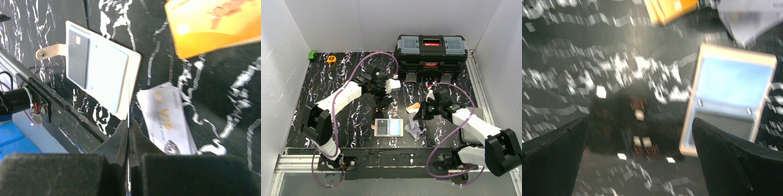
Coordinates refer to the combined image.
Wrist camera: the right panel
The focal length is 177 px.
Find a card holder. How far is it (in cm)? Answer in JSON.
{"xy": [737, 51], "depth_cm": 24.5}
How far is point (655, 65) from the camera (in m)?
0.26
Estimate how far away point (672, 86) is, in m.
0.26
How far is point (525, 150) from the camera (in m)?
0.08
